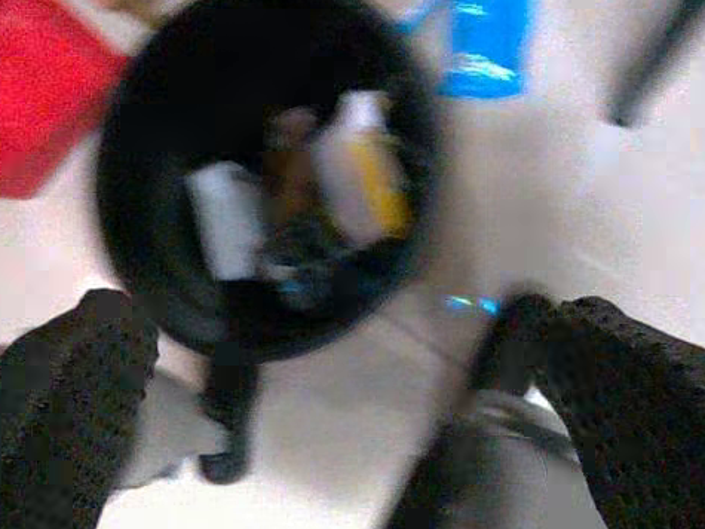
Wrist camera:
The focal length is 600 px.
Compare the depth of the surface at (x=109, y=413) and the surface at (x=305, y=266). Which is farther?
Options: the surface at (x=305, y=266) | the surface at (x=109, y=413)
the surface at (x=305, y=266)
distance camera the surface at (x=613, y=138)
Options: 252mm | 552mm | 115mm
552mm
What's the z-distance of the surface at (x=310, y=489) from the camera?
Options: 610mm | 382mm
610mm
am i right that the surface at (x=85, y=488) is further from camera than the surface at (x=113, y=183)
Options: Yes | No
No
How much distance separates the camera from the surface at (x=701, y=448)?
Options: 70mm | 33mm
70mm
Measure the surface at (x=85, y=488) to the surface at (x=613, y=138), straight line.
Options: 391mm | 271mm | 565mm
565mm
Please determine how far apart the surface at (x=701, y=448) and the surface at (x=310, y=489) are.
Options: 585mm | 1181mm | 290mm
585mm
